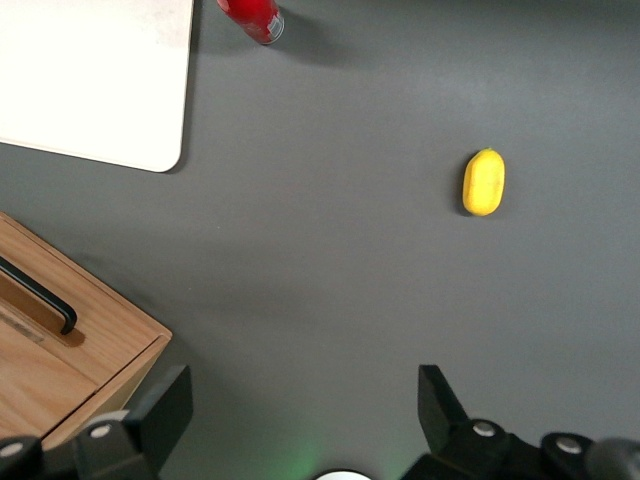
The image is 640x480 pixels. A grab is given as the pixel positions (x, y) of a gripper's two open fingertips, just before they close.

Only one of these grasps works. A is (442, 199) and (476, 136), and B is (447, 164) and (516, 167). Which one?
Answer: B

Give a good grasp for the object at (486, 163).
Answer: [[448, 177], [510, 188]]

